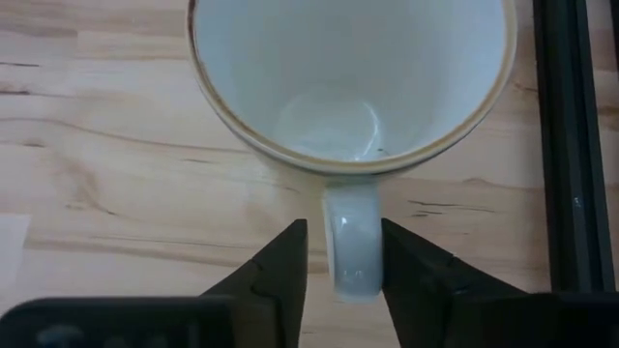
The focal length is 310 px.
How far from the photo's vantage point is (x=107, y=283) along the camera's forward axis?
7.45 inches

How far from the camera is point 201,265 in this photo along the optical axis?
0.628 ft

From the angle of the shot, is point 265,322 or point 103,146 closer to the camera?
point 265,322

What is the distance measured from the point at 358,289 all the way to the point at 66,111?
0.23 meters

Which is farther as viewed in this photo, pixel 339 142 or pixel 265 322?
pixel 339 142

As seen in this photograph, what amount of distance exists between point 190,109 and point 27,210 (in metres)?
0.12

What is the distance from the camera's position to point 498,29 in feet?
0.29

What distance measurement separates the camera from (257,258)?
7.5cm

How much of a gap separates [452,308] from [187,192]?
177 mm

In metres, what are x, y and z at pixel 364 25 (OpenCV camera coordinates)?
(0.021, -0.060, 0.125)

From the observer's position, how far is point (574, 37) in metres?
0.21

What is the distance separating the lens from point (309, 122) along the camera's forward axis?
174mm

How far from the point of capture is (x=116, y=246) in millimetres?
193

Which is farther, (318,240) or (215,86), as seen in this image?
(318,240)

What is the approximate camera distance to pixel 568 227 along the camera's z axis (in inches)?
7.16

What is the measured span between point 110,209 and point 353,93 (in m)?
0.17

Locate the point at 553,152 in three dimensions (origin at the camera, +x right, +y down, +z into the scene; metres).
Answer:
(0.154, -0.015, 0.196)
